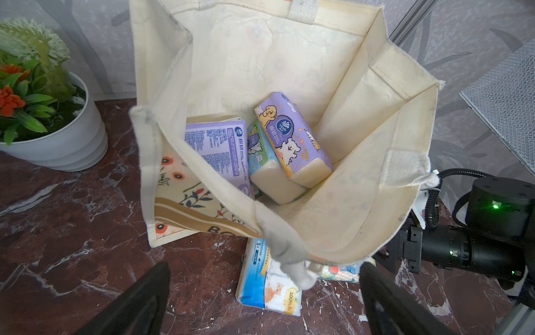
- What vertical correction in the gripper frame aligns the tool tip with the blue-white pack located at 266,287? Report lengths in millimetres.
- down: 177mm
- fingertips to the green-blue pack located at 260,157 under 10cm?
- no
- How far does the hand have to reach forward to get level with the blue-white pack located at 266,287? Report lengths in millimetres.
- ~104mm
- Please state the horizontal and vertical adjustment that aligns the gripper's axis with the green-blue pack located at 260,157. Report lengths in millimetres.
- left: 9mm; down: 32mm
